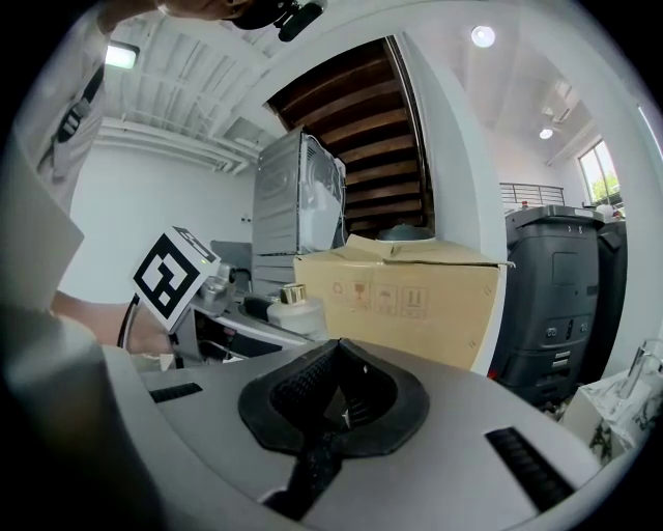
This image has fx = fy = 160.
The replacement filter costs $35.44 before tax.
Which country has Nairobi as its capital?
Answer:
Kenya
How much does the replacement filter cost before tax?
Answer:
$35.44
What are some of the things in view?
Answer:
Cardboard box, tagged white cube, dark bins, person's arm, window
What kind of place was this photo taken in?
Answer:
Indoors, in a white-walled room with exposed ceiling beams
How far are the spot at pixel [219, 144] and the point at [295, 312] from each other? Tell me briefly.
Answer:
My estimate is 262.8 cm.
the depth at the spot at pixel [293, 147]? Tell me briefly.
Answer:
That's 83.1 cm.
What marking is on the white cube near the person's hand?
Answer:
A black and white square tag pattern
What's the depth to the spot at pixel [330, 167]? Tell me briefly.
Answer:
The spot at pixel [330, 167] sits about 106.3 cm away.
